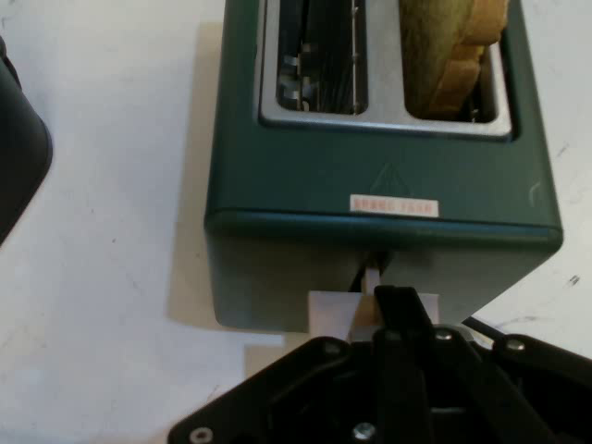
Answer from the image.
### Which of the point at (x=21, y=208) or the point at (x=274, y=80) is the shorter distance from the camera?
point at (x=274, y=80)

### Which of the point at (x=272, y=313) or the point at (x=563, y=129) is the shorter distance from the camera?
point at (x=272, y=313)

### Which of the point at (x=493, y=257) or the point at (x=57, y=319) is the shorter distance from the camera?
point at (x=493, y=257)

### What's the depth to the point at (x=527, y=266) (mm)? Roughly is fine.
207

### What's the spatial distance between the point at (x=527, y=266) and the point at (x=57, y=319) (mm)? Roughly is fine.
250

